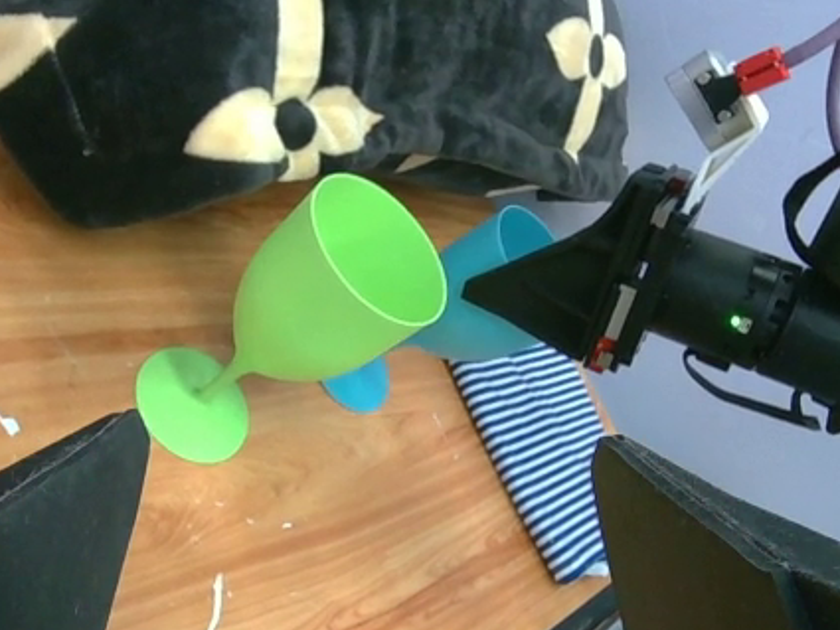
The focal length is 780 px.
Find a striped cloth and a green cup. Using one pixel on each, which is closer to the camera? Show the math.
Striped cloth: at (530, 407), depth ≈ 69.6 cm
Green cup: at (321, 324), depth ≈ 33.7 cm
Depths: 33.7 < 69.6
Closer to the camera: green cup
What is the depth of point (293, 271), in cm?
33.2
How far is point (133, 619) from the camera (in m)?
0.36
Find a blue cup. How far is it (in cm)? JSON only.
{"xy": [465, 334], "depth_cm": 46.4}
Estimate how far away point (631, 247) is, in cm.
37.5
